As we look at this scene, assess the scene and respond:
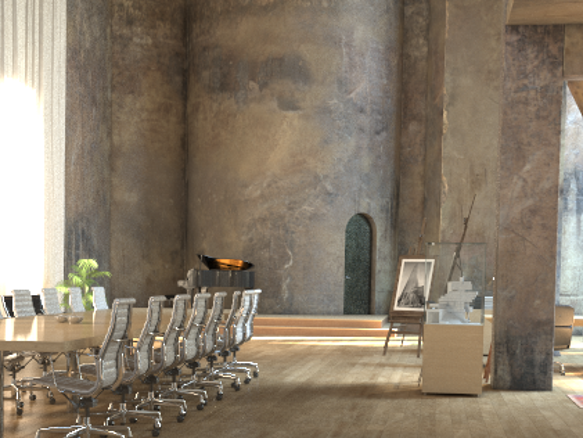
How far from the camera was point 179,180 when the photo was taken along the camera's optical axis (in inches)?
1139

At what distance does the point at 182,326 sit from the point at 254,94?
58.0ft

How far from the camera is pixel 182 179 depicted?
95.3 feet

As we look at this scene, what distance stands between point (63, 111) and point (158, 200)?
16.7 feet

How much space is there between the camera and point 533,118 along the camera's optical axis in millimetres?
13218

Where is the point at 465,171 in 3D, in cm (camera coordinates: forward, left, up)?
(2018, -282, 75)

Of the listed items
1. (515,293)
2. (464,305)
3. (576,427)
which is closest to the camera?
(576,427)

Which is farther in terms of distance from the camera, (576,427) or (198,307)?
(198,307)

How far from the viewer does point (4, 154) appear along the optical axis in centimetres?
2028

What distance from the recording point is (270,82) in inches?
1071

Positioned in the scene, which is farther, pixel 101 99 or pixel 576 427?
pixel 101 99

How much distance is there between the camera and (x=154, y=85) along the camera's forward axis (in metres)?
28.4

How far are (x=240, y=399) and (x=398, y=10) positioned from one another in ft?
60.4

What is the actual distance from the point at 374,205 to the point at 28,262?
9135mm

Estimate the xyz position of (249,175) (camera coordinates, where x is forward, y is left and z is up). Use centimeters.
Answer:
(2725, 93, 95)

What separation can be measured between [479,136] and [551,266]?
7.30 meters

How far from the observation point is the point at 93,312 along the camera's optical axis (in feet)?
42.6

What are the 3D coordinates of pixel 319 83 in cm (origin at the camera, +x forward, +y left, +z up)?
(2718, -58, 291)

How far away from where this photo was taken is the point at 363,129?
1086 inches

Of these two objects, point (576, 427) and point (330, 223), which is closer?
point (576, 427)

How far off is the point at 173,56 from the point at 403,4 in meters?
5.41

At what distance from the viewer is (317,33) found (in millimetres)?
27221

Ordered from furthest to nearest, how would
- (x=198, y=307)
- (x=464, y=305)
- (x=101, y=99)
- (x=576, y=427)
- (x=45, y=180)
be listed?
(x=101, y=99) → (x=464, y=305) → (x=45, y=180) → (x=198, y=307) → (x=576, y=427)
